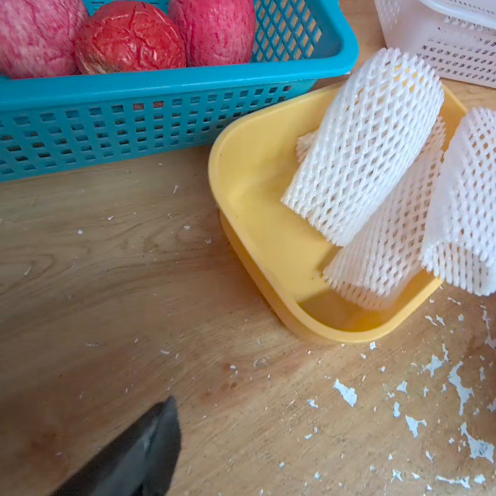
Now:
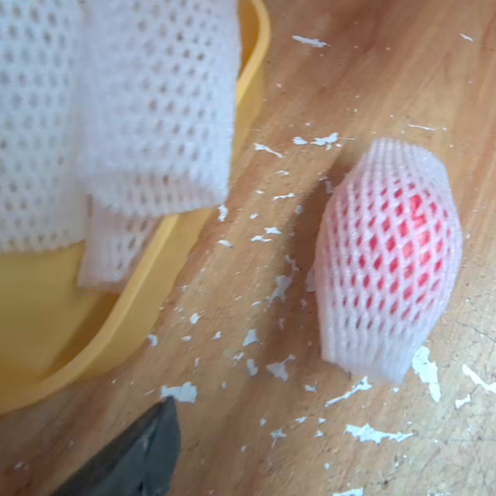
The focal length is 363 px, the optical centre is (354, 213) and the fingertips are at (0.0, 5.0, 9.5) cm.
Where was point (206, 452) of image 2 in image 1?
[347, 451]
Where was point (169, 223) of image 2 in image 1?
[436, 283]
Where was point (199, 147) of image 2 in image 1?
[494, 249]
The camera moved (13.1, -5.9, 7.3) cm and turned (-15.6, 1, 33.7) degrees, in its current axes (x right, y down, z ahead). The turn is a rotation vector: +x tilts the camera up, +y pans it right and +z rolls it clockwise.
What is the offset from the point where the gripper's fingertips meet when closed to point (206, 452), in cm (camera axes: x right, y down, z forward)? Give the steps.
Same point in image 1: (347, 451)
Lens distortion: small
With the camera's turn undone = (347, 451) rotated by (15.6, -1, -33.7) degrees = (433, 304)
Disparity in x = 433 - 206 = 227 px
Pixels from centre = 433 - 354 = 79 px
Depth = (focal length × move right - pixels from centre × move ahead) / disparity = (363 × 13.1 - 79 × 7.3) / 227 = (4755.3 - 576.7) / 227 = 4178.6 / 227 = 18.4 cm
Right of the camera ≈ -7.5 cm
Down from the camera ≈ 11.4 cm
Offset = (right, down, depth) - fingertips = (-7.5, 11.4, 18.4) - (0.0, 5.0, 9.5) = (-7.5, 6.4, 8.9) cm
Between the fingers? no
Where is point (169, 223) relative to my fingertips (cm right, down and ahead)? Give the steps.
Same point in image 1: (436, 283)
Lens distortion: small
With the camera's turn undone = (436, 283) rotated by (15.6, -1, -33.7) degrees = (427, 133)
Disparity in x = 427 - 169 = 258 px
Pixels from centre = 427 - 354 = 73 px
Depth = (focal length × move right - pixels from centre × move ahead) / disparity = (363 × 13.1 - 73 × 7.3) / 258 = (4755.3 - 532.9) / 258 = 4222.4 / 258 = 16.4 cm
Right of the camera = (x - centre x) × depth / focal length = (169 - 354) × 16.4 / 363 = -8.4 cm
Down from the camera = (y - centre y) × depth / focal length = (223 - 213) × 16.4 / 363 = 0.5 cm
Offset = (right, down, depth) - fingertips = (-8.4, 0.5, 16.4) - (0.0, 5.0, 9.5) = (-8.4, -4.5, 6.9) cm
Between the fingers? no
